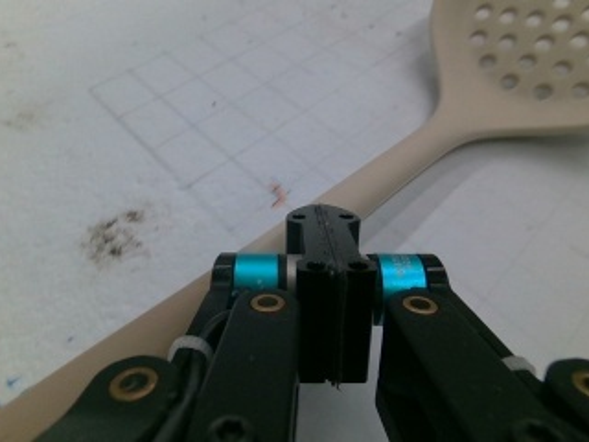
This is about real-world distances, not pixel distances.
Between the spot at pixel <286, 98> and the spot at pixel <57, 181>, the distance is 3.7 inches.
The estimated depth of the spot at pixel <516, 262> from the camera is 5.2 inches.
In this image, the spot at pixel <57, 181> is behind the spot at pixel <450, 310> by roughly 2.8 inches.
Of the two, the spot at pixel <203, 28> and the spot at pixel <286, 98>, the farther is the spot at pixel <203, 28>.
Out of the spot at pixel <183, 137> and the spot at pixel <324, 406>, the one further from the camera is the spot at pixel <183, 137>.
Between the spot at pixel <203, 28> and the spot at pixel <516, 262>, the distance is 6.8 inches.
